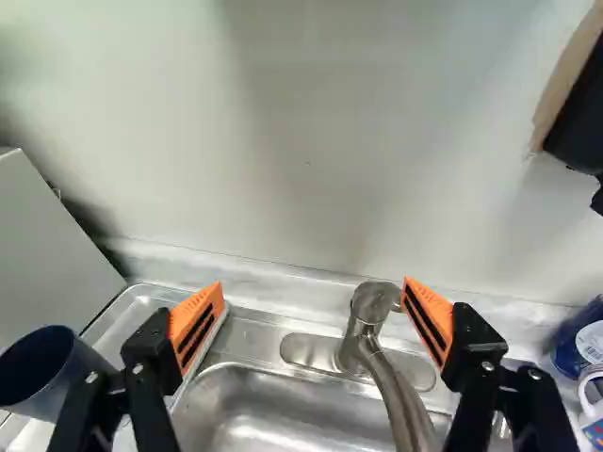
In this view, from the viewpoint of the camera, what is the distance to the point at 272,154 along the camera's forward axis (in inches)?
11.70

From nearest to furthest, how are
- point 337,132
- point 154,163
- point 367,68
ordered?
point 367,68
point 337,132
point 154,163

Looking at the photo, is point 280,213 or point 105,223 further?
point 105,223

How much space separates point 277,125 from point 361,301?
236 millimetres

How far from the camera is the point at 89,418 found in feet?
0.277

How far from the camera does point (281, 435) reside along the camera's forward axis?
1.488 ft

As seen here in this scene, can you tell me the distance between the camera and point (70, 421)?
0.082 meters

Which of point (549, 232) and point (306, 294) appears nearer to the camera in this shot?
point (549, 232)

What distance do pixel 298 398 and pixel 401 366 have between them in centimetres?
19.7

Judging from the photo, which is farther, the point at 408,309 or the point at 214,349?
the point at 214,349

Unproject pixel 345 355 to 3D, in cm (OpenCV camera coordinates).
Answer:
(5.6, 19.0, 35.7)

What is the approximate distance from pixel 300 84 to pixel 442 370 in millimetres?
275

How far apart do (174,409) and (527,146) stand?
0.570 metres

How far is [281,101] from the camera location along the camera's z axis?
25.3cm

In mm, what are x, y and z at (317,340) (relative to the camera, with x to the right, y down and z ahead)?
(15, 192, 412)

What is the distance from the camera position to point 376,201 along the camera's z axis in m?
0.310

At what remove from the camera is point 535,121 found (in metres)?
0.216

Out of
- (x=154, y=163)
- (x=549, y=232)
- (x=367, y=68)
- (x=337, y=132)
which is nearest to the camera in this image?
(x=367, y=68)

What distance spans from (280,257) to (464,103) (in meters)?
0.341

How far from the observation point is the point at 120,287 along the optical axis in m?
0.458

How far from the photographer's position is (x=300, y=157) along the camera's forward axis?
0.292m

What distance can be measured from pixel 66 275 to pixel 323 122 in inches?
18.15

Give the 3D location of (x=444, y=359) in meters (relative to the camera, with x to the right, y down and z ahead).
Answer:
(0.073, 0.067, 0.122)
